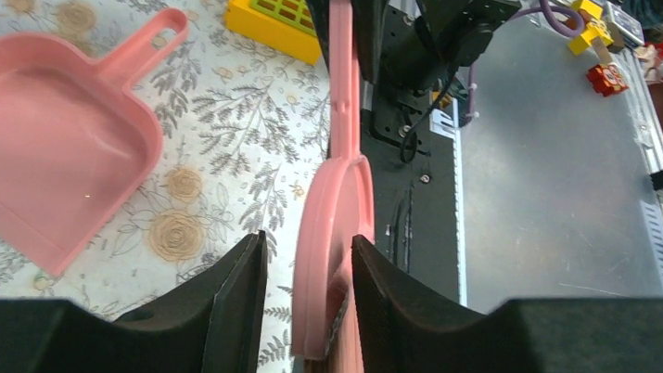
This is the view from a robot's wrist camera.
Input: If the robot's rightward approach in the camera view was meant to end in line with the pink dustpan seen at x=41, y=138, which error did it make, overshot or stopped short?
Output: overshot
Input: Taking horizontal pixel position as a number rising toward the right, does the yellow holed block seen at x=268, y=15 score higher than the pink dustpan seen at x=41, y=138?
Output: yes
